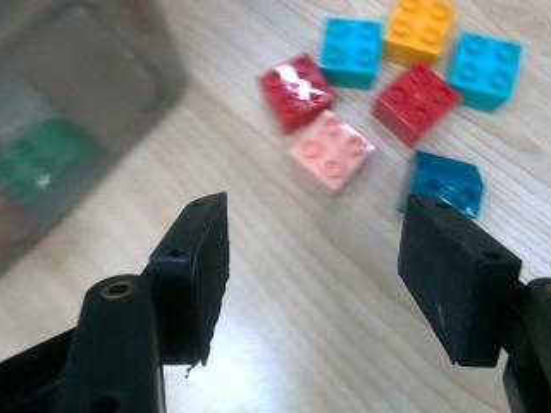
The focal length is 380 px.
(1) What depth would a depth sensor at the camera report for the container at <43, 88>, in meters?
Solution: It's roughly 0.235 meters from the lens.
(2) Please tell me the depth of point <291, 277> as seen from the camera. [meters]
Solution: It's roughly 0.199 meters from the lens.
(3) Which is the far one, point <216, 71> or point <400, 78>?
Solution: Probably point <216, 71>.
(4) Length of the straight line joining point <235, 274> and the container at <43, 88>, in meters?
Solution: Estimated: 0.170 meters.
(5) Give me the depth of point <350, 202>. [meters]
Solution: The depth is 0.204 meters.
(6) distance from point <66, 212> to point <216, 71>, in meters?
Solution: My estimate is 0.122 meters.
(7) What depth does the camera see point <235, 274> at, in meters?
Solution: Somewhere near 0.202 meters.
